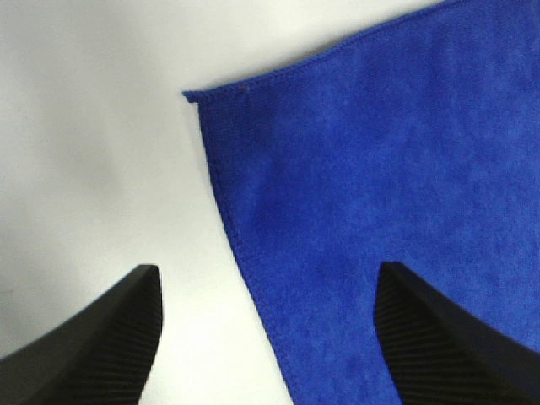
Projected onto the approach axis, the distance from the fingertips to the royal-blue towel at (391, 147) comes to 10.0 cm.
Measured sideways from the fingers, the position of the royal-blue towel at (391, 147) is 6.3 cm to the right.
